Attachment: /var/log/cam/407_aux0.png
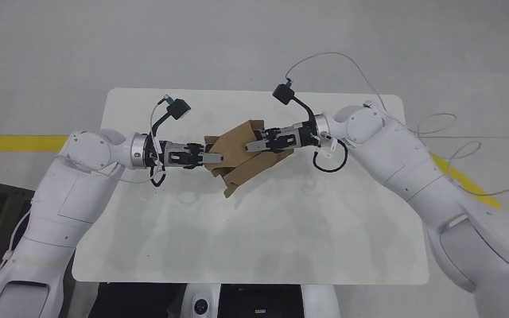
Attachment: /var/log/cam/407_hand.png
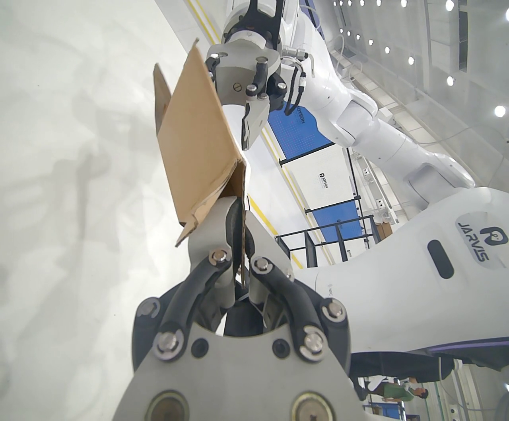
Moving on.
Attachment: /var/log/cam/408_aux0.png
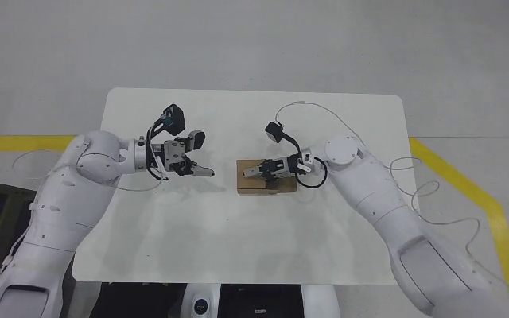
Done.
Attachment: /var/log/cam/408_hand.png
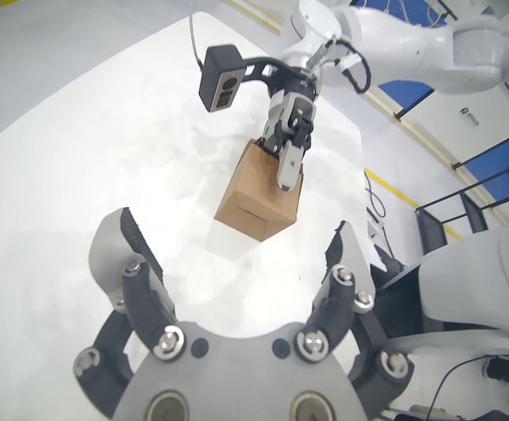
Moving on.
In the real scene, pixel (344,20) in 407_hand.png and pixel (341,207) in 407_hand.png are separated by 18.3 ft, point to point.
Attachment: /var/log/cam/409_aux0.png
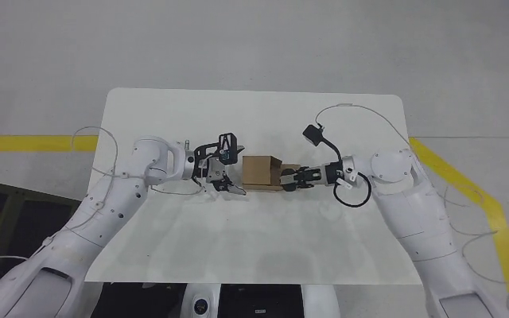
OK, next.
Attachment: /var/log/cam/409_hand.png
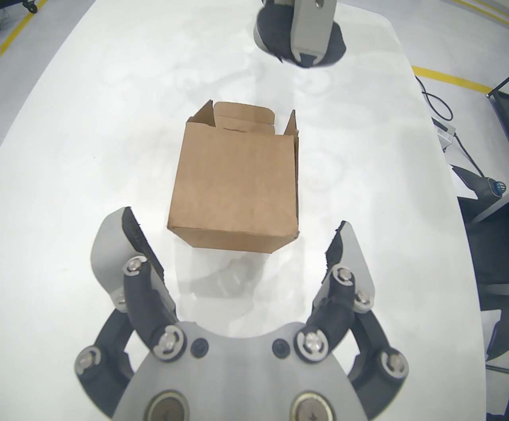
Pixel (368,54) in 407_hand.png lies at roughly 16.4 ft from the camera.
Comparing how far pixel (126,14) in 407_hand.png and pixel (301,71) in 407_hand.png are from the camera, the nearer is pixel (301,71) in 407_hand.png.
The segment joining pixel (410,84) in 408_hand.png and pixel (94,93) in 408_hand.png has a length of 11.4 ft.
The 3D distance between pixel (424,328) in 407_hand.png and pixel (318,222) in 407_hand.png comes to 12.6 ft.
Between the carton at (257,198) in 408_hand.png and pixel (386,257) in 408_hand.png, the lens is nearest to the carton at (257,198) in 408_hand.png.
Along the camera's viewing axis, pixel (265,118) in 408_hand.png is 1.4 ft out.
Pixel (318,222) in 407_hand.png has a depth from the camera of 12.8 ft.
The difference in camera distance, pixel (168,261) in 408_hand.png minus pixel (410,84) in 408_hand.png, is -6.8 ft.
